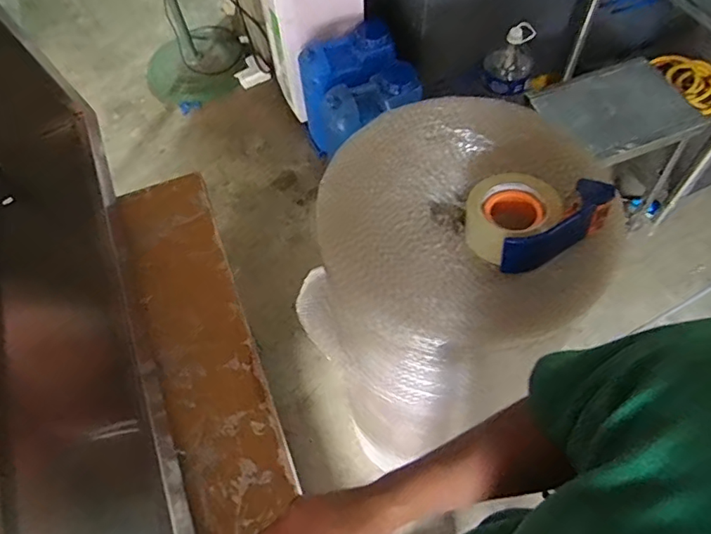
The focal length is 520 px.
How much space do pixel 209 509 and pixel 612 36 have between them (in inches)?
81.49

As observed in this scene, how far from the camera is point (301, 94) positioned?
1.910 meters

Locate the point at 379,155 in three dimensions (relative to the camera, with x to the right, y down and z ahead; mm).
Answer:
(34, -158, 739)

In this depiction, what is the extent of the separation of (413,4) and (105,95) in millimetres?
1437

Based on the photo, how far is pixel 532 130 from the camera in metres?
0.778

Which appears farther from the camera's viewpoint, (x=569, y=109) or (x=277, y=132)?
(x=277, y=132)

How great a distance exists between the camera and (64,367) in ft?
3.842

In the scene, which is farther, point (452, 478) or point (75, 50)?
point (75, 50)

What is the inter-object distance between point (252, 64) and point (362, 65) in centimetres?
79.1

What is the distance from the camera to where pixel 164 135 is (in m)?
2.125

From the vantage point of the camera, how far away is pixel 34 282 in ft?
3.791

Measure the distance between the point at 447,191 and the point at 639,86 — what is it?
3.035 ft

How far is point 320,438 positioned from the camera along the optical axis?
4.967 feet

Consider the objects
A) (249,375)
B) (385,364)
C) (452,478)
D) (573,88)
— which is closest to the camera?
(452,478)

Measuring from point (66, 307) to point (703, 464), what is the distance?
4.132 ft

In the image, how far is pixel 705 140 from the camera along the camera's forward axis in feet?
4.784

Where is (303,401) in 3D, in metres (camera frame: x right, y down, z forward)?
(-0.154, 0.400, 1.548)

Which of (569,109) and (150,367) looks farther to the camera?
(569,109)

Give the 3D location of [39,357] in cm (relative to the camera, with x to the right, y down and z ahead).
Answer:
(-69.6, 20.1, 114.7)

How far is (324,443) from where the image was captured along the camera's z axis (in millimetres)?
1507

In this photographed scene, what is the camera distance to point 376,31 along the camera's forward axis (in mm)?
1800

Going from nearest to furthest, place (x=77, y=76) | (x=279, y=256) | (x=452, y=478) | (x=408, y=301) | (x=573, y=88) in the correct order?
(x=452, y=478), (x=408, y=301), (x=573, y=88), (x=279, y=256), (x=77, y=76)

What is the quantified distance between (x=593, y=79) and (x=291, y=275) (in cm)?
109.4
